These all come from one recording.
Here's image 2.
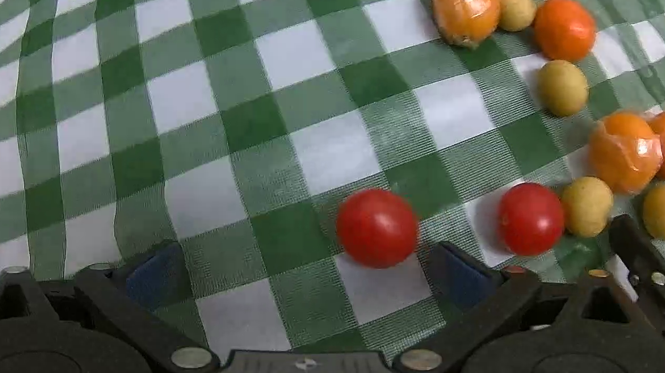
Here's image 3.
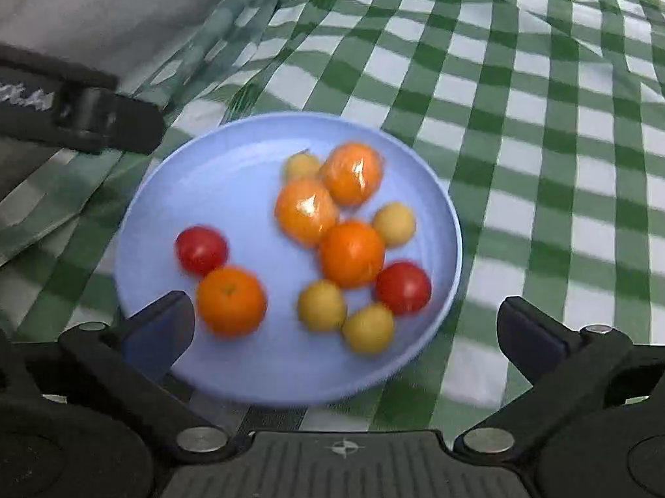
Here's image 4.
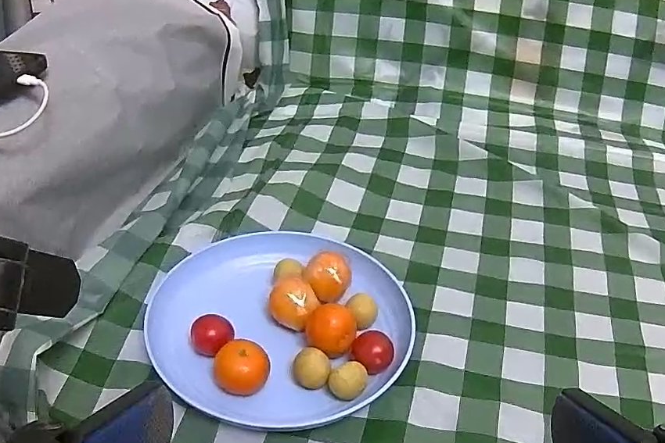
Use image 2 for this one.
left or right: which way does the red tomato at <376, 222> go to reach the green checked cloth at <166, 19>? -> left
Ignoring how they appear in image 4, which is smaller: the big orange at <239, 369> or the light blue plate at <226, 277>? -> the big orange
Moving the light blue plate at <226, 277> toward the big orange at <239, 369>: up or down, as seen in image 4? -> down
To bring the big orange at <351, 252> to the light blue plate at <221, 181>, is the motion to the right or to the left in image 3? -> left
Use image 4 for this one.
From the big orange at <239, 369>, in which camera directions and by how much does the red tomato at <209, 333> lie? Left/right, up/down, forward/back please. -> left 28 millimeters, up 20 millimeters and forward 26 millimeters
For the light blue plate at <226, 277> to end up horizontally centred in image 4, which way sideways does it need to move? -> right
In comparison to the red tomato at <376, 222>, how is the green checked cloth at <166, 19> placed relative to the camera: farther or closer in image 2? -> farther
